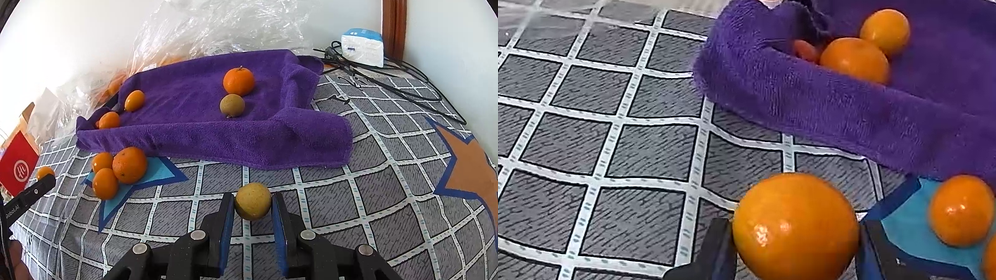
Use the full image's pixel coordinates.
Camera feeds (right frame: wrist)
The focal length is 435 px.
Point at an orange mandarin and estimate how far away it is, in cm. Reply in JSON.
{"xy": [795, 231], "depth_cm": 10.3}
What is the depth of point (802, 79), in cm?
19.8
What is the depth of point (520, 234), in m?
0.138
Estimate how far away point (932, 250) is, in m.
0.178
